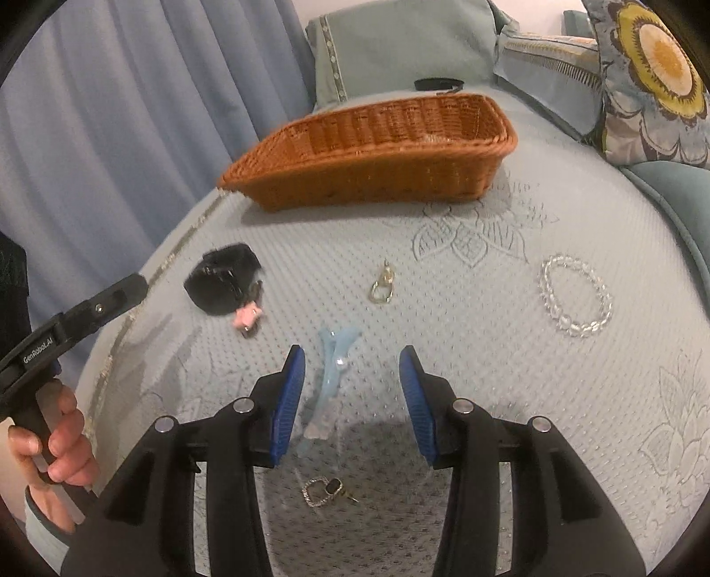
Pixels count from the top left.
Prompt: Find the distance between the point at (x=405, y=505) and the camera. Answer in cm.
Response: Roughly 9.1 centimetres.

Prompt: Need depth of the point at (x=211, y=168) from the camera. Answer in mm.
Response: Roughly 614 millimetres from the viewpoint.

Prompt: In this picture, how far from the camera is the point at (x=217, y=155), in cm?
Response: 60.6 centimetres or so.

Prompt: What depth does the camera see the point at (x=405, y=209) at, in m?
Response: Approximately 0.225 metres.

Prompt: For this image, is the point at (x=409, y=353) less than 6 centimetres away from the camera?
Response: No.

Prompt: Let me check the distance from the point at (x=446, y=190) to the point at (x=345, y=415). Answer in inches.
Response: Looks like 7.1 inches.

